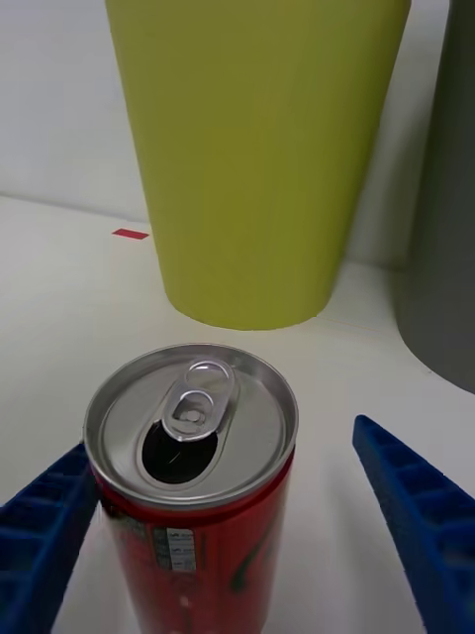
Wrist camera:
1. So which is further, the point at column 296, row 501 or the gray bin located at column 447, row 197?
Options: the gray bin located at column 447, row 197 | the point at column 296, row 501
the gray bin located at column 447, row 197
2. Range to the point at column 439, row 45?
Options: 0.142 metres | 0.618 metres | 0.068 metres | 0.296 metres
0.296 metres
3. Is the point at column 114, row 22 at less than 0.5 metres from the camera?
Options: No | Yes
Yes
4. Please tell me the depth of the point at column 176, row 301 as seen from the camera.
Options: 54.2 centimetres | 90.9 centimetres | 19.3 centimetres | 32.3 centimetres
32.3 centimetres
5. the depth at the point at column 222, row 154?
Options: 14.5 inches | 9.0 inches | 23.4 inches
9.0 inches
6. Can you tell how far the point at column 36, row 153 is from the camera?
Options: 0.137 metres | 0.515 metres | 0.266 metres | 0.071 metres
0.515 metres
